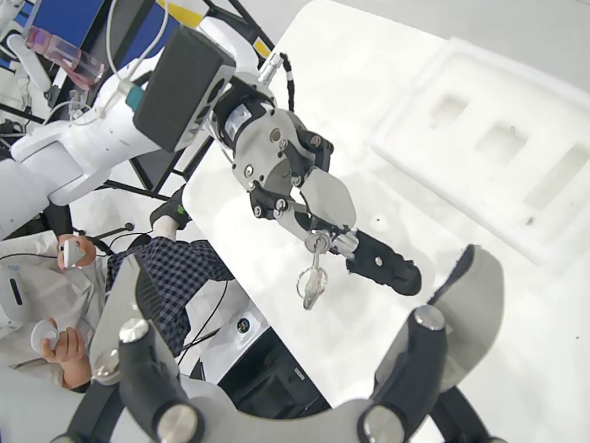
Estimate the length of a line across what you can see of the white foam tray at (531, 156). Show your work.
Physical size ≈ 21.4 cm
Edge pixels: (467, 213), (559, 80)
Size in pixels = √((559 - 467)² + (213 - 80)²) = 162 px
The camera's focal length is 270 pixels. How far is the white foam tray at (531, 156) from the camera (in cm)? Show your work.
Distance = focal length × physical size / size in pixels = 270 × 21.4 / 162 = 35.7 cm
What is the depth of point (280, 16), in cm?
148.4
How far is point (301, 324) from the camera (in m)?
0.515
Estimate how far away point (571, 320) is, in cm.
32.1
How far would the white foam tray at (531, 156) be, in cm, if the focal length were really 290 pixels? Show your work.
Distance = focal length × physical size / size in pixels = 290 × 21.4 / 162 = 38.3 cm
